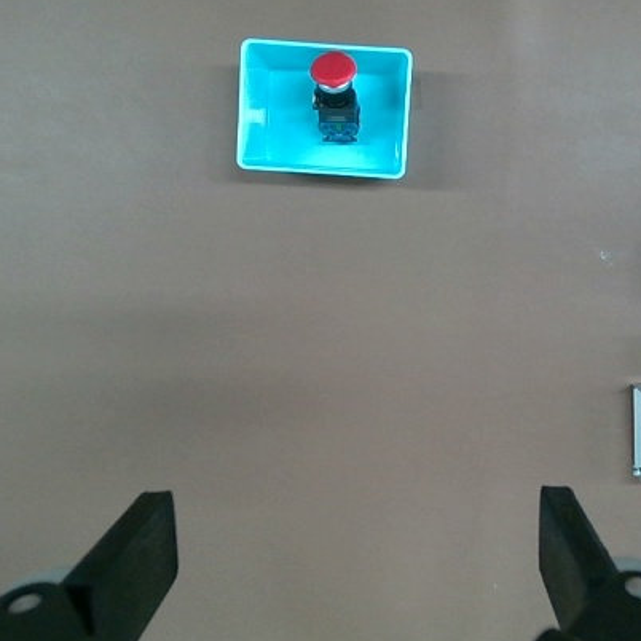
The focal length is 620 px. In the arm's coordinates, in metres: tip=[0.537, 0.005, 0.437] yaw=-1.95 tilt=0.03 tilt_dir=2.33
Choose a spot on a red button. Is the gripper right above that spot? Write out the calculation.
Red button: pixel (334, 70)
Spot straight below the gripper: (396, 279)
Offset right in the picture: about -0.045 m
Offset up in the picture: about 0.184 m
Picture right, in the arm's axes = (cos(yaw), sin(yaw)) = (cos(-1.95), sin(-1.95)) = (-0.370, -0.929)
Picture up, in the arm's axes = (-sin(yaw), cos(yaw)) = (0.929, -0.370)
Move = offset right * picture right + offset up * picture up = -0.045 * (-0.370, -0.929) + 0.184 * (0.929, -0.370) = (0.188, -0.026) m
Goal = tip + move = (0.537, 0.005) + (0.188, -0.026) = (0.725, -0.021) m
Length of the move = sqrt(0.188^2 + (-0.026)^2) = 0.190 m
Lined up (within 0.02 m)? 0.190 >= 0.02, so no
